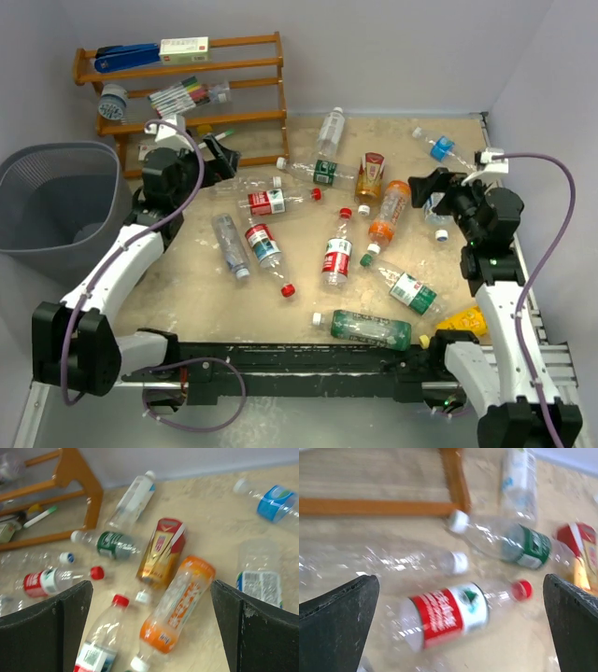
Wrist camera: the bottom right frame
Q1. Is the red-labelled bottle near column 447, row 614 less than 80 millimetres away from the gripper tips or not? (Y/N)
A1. N

